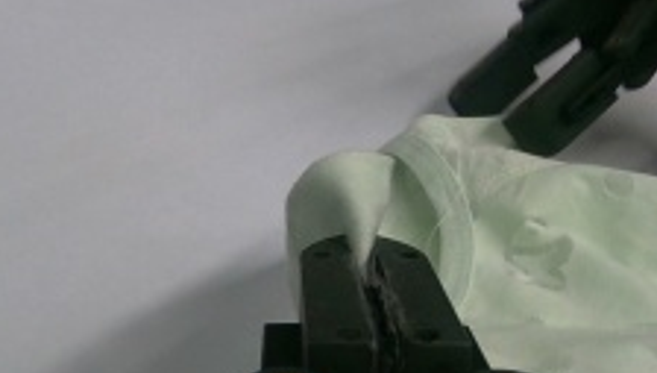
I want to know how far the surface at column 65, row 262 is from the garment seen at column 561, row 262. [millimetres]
147 millimetres

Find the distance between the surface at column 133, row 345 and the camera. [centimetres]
17.6 centimetres

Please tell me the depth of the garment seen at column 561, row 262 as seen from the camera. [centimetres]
18.5 centimetres

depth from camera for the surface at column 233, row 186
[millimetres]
236 millimetres

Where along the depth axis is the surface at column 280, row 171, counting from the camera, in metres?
0.249 metres

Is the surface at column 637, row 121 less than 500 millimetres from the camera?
yes

